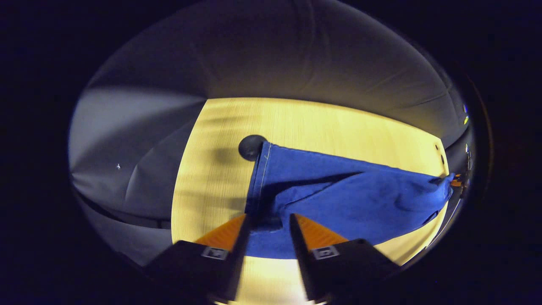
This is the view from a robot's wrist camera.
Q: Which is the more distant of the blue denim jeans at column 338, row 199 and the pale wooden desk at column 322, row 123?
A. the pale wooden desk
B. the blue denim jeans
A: A
